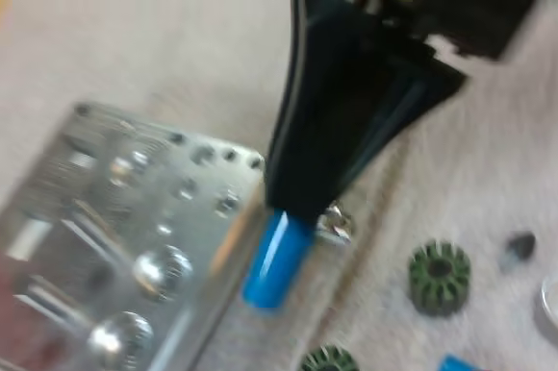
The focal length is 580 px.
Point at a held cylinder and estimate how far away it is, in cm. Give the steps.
Position in the image: (275, 259)
Endpoints: (256, 254), (296, 270)
Size in pixels = sqrt((296 - 256)^2 + (270 - 254)^2) = 43 px
Actual size ≈ 1.5 cm
Depth = focal length * actual size / size in pixels = 580 * 1.5 / 43 = 20.2 cm
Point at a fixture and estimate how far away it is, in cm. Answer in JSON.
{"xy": [107, 270], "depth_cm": 39.0}
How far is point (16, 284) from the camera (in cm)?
34.8
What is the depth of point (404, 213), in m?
0.427
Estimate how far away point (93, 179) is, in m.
0.425
